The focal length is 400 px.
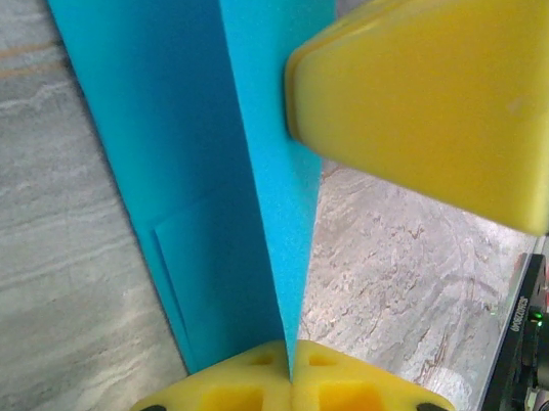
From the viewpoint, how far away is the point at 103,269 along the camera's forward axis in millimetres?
67

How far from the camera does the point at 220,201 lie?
0.075m

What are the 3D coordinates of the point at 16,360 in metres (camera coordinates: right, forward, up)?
(-0.037, 0.058, -0.022)

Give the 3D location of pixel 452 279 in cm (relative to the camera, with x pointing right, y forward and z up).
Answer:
(9.1, 20.2, -3.8)

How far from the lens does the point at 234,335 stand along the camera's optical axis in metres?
0.083

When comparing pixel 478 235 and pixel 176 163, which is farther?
pixel 478 235

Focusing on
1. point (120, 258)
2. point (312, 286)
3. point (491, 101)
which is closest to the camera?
point (491, 101)

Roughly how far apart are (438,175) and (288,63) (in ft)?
0.096

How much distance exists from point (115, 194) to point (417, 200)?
5.16 inches

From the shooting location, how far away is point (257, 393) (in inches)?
2.75

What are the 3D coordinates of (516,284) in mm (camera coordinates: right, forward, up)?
(204, 331, -67)

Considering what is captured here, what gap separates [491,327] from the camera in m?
0.267

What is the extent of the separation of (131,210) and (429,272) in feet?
0.483

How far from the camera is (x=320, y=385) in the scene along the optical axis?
7.0 cm

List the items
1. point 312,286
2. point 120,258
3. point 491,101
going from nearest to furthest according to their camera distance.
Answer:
point 491,101 < point 120,258 < point 312,286

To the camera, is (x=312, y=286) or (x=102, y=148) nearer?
(x=102, y=148)

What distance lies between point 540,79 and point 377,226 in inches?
3.80

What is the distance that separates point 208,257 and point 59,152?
1.22 inches

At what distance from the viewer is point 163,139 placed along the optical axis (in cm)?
6.8

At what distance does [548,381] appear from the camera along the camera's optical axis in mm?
302

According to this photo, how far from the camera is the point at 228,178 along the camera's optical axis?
74 mm

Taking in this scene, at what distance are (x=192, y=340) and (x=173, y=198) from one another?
0.094ft

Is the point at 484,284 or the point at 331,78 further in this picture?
the point at 484,284
